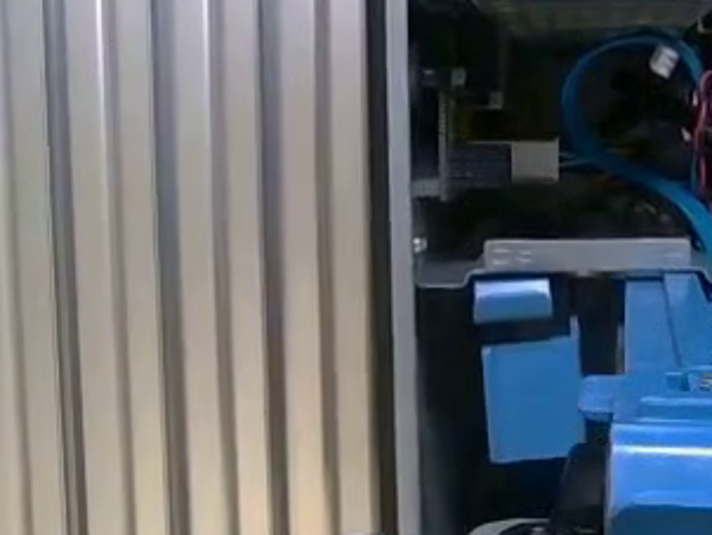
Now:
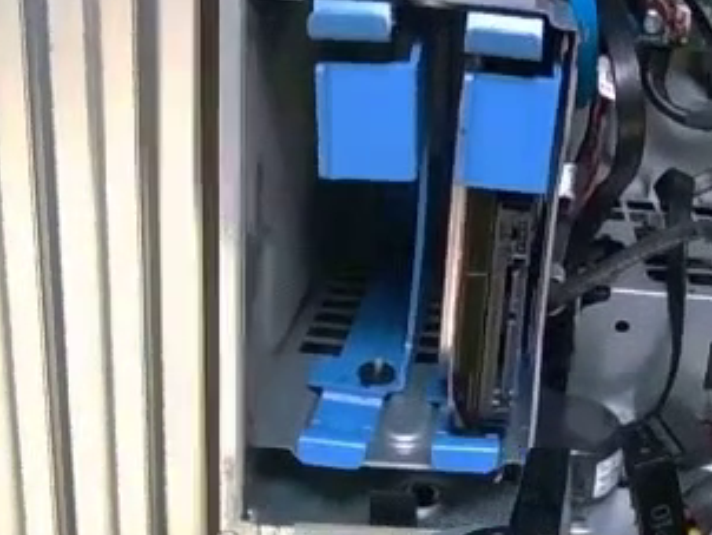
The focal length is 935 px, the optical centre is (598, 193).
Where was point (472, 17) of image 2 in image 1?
[630, 283]
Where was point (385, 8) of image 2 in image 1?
[544, 285]
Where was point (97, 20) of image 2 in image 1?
[230, 320]
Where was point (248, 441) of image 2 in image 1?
out of view
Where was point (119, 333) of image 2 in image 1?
out of view
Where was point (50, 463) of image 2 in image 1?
out of view
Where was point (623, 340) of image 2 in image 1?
out of view
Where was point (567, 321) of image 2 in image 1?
out of view
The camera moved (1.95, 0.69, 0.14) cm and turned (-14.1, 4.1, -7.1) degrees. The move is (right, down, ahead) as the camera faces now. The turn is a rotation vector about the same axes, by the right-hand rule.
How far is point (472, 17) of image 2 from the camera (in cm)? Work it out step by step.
Same point in image 1: (630, 283)
Lens distortion: small
Corrected for the turn = (630, 283) rotated by (14.1, -4.1, 7.1) degrees = (566, 51)
Parallax in x = 566 - 472 = 94 px
Pixels from centre = 566 - 598 = -32 px
Depth = (focal length * move right - pixels from centre * move ahead) / parallax = (935 * 1.95 - (-32) * 0.14) / 94 = (1823.25 - (-4.48)) / 94 = 1827.73 / 94 = 19.4 cm
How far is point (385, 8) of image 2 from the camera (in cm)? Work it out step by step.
Same point in image 1: (544, 285)
Lens distortion: small
Corrected for the turn = (544, 285) rotated by (14.1, -4.1, 7.1) degrees = (479, 42)
Parallax in x = 479 - 385 = 94 px
Pixels from centre = 479 - 598 = -119 px
Depth = (focal length * move right - pixels from centre * move ahead) / parallax = (935 * 1.95 - (-119) * 0.14) / 94 = (1823.25 - (-16.66)) / 94 = 1839.91 / 94 = 19.6 cm
